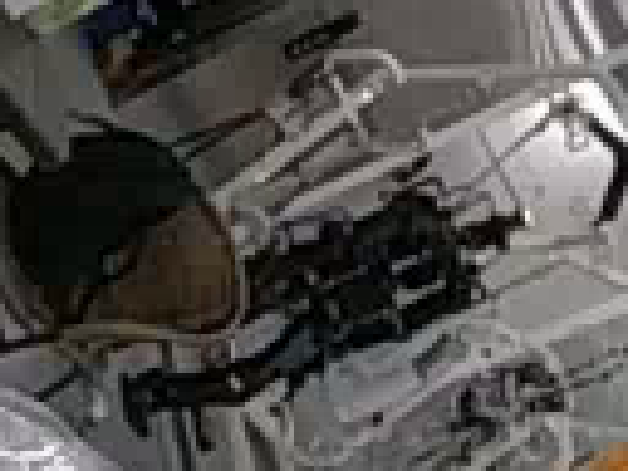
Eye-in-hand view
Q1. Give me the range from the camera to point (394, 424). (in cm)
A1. approximately 517.6 centimetres

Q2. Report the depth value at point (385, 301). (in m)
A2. approximately 3.338 metres

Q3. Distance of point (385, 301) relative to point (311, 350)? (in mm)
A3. approximately 281 millimetres

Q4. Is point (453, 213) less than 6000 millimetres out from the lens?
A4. yes

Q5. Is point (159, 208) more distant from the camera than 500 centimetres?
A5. no

